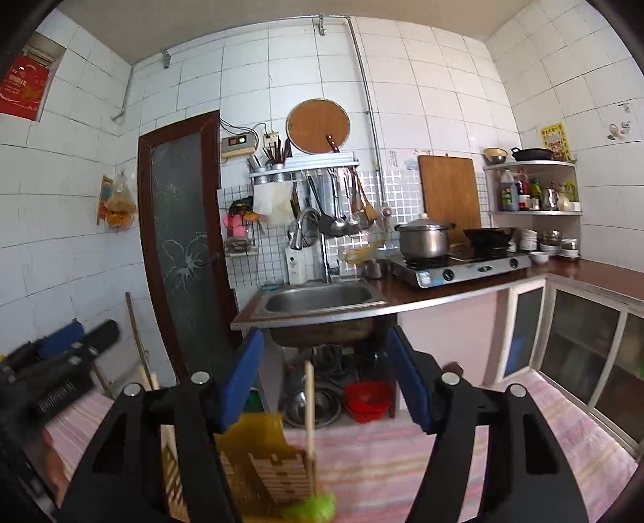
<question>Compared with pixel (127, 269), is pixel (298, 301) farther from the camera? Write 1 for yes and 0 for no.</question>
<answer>0</answer>
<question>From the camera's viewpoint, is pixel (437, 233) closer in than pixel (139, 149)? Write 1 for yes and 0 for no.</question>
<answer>1</answer>
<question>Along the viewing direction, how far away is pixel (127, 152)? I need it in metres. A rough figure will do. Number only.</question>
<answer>1.2</answer>
